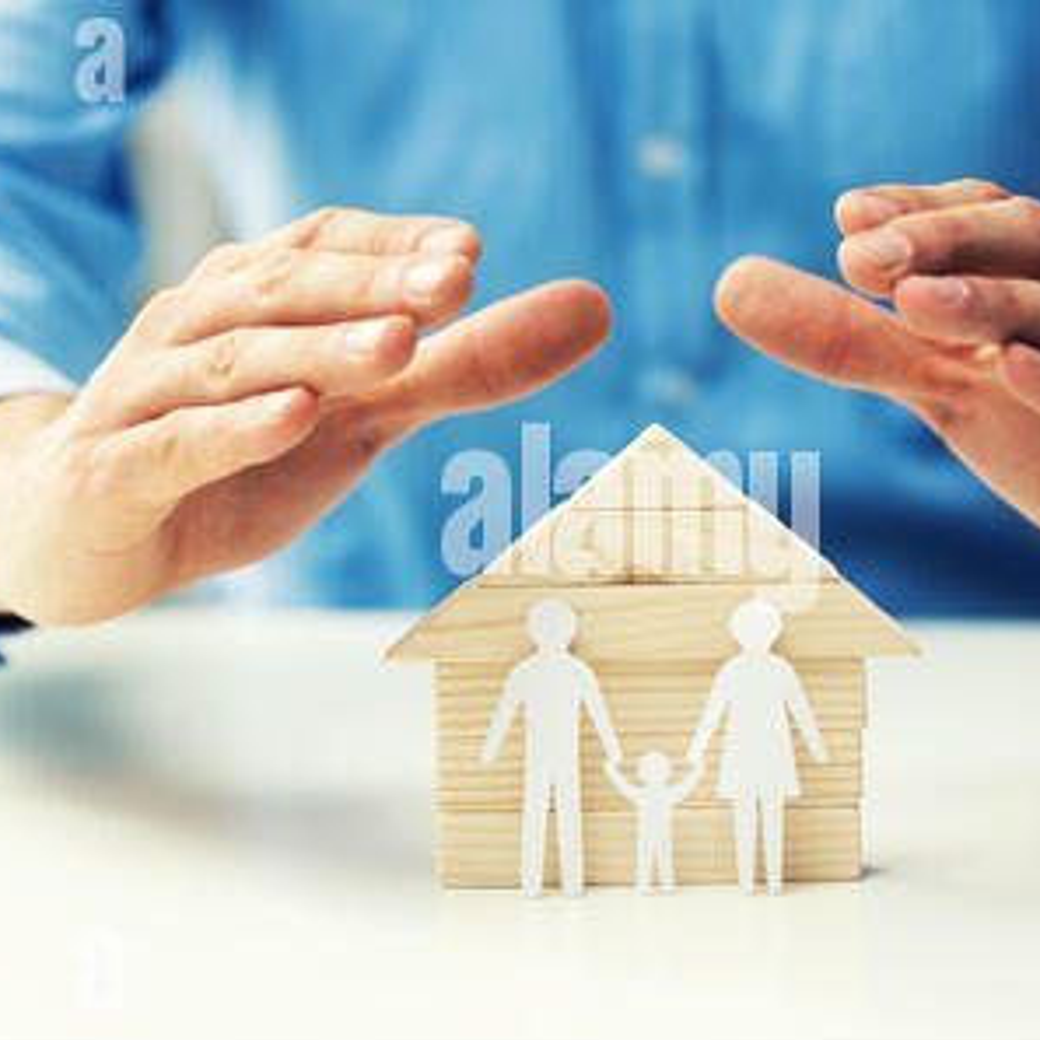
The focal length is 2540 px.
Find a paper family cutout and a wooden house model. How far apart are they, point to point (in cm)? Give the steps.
Paper family cutout: pixel (653, 796), depth: about 57.3 cm
Wooden house model: pixel (649, 667), depth: about 57.4 cm
Gap across the image: about 2.9 cm
Depth gap = 57.4 - 57.3 = 0.1 cm
Straight-line distance = sqrt(gap across the image^2 + depth gap^2) = sqrt(2.9^2 + 0.1^2) = 2.9 cm
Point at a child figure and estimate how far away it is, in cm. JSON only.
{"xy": [656, 814], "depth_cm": 57.4}
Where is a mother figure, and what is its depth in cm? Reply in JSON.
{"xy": [758, 737], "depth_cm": 56.9}
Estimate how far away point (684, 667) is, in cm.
57.5
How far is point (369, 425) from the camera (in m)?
0.612
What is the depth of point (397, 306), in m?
0.540
